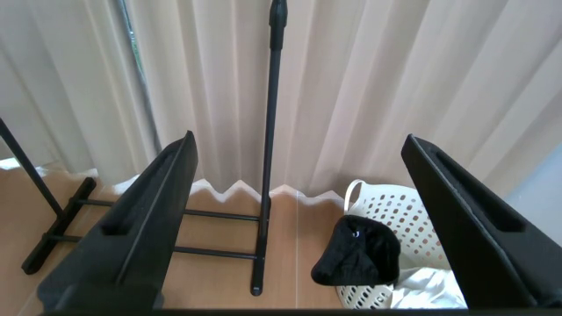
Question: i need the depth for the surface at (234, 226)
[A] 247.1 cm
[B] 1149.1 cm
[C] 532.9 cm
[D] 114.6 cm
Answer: [D] 114.6 cm

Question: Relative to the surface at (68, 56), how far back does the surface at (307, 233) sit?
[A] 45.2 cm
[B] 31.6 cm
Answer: [B] 31.6 cm

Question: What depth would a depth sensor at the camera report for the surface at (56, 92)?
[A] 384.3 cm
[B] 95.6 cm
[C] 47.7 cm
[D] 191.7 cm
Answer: [B] 95.6 cm

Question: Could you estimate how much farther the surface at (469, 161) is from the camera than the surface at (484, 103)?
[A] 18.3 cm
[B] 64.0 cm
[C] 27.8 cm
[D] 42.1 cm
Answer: [A] 18.3 cm

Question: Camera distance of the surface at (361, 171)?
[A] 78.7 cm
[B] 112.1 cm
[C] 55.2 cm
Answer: [B] 112.1 cm

